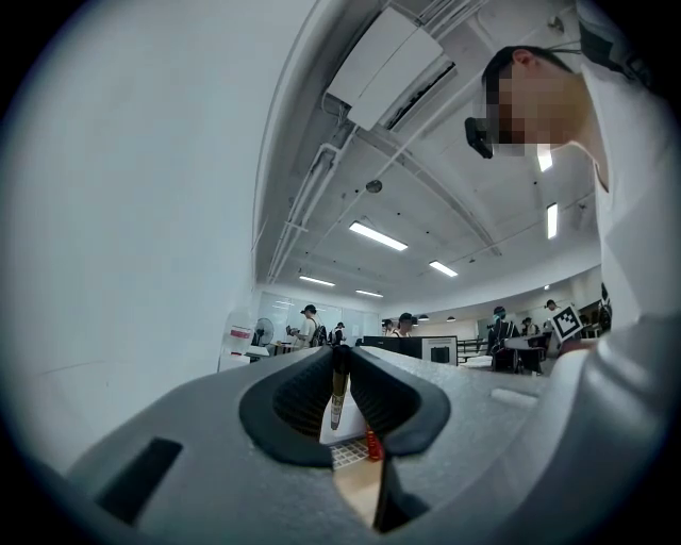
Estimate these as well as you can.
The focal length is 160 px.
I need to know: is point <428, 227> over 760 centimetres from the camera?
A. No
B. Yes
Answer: A
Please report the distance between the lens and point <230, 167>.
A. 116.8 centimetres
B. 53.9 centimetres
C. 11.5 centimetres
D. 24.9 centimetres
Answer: B
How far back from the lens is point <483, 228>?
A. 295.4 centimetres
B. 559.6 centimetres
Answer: A
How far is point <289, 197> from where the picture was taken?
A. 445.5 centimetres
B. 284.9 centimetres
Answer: B
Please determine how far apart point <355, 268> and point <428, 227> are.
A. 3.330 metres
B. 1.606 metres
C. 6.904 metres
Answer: A
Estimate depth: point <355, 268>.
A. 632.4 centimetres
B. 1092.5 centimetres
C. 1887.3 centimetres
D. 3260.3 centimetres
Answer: A
